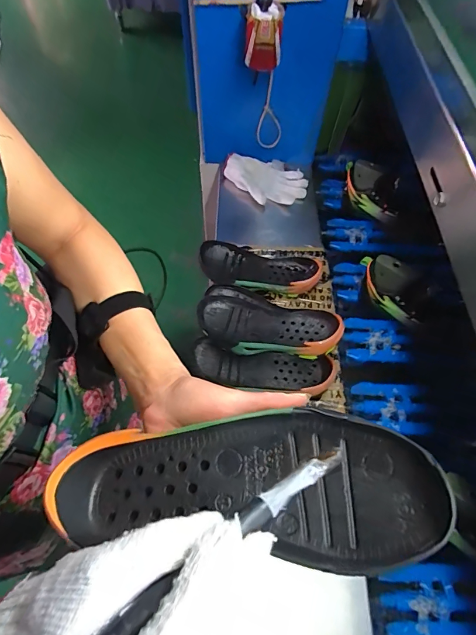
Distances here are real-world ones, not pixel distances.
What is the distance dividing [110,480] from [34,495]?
0.390ft

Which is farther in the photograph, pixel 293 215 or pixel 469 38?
pixel 293 215

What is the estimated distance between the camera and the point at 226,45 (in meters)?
0.731

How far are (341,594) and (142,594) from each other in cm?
46.5

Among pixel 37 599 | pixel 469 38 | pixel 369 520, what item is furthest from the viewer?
pixel 469 38

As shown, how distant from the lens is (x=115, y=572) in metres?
0.174

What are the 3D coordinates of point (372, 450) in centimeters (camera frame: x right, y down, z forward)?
(8.8, 8.7, 24.3)

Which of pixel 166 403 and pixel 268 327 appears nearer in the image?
pixel 166 403

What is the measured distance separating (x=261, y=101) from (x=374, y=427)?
0.789m

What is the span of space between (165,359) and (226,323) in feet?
1.082

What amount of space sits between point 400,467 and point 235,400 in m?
0.120

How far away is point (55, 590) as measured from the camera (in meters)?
0.181

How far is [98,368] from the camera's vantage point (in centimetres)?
38.0

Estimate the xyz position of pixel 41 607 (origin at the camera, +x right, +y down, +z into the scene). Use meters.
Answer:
(-0.094, 0.139, 0.179)

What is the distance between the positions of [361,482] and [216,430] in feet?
0.338

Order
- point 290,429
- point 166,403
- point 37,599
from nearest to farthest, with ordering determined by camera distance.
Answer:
1. point 37,599
2. point 290,429
3. point 166,403

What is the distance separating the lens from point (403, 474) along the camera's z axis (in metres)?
0.229

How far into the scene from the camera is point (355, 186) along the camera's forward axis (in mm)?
852

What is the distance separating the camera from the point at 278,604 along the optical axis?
42.9cm

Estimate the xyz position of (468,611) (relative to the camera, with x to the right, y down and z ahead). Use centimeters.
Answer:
(32.5, 41.4, 52.4)

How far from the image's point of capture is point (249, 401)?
28.2 cm

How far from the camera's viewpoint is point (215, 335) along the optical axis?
64.0 centimetres

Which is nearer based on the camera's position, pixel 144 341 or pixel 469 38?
pixel 144 341
